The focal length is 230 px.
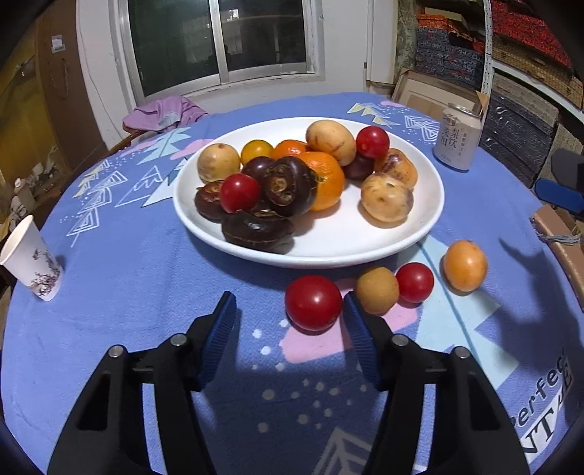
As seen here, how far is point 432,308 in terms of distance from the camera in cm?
12.7

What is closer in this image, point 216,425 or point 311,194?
point 216,425

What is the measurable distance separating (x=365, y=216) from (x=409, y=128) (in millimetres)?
298

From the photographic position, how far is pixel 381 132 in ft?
0.54

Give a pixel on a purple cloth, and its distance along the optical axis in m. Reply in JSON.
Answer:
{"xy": [161, 113], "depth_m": 0.758}

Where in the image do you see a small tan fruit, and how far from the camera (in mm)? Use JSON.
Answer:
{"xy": [377, 289], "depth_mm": 118}

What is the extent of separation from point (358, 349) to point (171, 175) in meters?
0.30

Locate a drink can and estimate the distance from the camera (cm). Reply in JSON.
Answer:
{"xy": [457, 137], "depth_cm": 21.5}

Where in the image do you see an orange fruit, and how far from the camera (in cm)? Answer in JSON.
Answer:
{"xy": [464, 265], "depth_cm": 11.9}

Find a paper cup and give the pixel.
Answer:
[31, 258]

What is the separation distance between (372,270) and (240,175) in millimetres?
109

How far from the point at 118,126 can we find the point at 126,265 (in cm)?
130.0

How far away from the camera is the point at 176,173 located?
0.890 ft

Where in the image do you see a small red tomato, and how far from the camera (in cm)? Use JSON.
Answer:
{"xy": [414, 281], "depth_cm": 12.0}

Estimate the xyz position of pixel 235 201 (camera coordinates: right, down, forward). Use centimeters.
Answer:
(-3.6, -2.7, 14.9)

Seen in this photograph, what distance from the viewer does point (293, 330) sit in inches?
5.04

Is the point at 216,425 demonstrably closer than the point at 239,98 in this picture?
Yes

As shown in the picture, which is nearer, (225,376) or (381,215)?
(225,376)

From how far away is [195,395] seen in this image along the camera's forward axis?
0.329 ft

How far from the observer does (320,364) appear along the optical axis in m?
0.11

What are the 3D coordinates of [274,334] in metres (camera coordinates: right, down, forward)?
(-0.009, 0.056, 0.127)

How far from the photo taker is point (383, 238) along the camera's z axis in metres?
0.16

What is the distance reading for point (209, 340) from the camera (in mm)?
79
